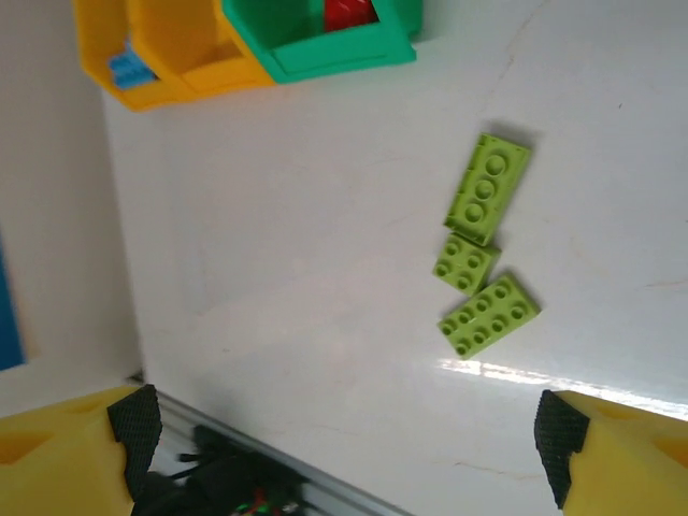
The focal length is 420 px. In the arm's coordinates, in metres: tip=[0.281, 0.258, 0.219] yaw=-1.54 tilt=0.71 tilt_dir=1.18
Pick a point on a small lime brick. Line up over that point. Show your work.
Small lime brick: pixel (502, 306)
Where the gripper would land: (558, 262)
Error right in the picture: about -0.029 m
Error up in the picture: about -0.032 m
Picture right, in the arm's axes = (cos(yaw), sin(yaw)) = (cos(-1.54), sin(-1.54)) = (0.031, -1.000)
Picture up, in the arm's axes = (-sin(yaw), cos(yaw)) = (1.000, 0.031)
Move = error right * picture right + error up * picture up = -0.029 * (0.031, -1.000) + (-0.032) * (1.000, 0.031) = (-0.033, 0.028) m
Target = tip + move = (0.281, 0.258) + (-0.033, 0.028) = (0.248, 0.286) m
Distance to move = sqrt((-0.033)^2 + 0.028^2) = 0.043 m
Already lined up (within 0.02 m)? 0.043 >= 0.02, so no
